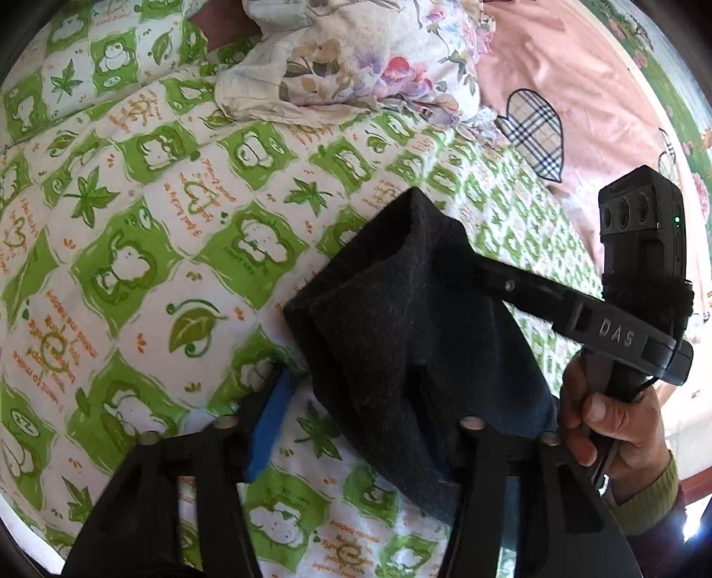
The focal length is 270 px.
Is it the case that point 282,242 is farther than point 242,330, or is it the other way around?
point 282,242

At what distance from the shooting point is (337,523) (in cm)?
9.5

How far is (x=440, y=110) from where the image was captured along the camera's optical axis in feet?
0.899

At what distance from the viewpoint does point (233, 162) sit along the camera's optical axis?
0.402 ft

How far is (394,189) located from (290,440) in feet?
0.555

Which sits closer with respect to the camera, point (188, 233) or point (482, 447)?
point (482, 447)

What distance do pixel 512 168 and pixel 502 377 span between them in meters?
0.382

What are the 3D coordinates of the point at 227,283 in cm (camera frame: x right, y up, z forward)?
(-5.1, 0.6, 10.6)

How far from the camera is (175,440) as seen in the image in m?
0.065

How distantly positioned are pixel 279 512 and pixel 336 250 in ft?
0.425

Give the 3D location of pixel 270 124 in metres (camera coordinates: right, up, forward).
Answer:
(-0.050, 0.110, 0.143)

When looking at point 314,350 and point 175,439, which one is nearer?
point 175,439

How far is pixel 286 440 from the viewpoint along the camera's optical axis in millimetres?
101

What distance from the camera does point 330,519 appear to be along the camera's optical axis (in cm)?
9.5

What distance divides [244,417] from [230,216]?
8.8cm

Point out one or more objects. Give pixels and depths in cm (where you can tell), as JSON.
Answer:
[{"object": "pink heart-print sheet", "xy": [560, 110]}, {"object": "green frog-print bedspread", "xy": [134, 249], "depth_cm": 8.5}, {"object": "floral quilt", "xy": [356, 58]}, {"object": "black pants", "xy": [392, 320]}]

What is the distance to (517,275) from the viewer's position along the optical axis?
11.1 centimetres

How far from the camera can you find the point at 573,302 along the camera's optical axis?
0.086 meters
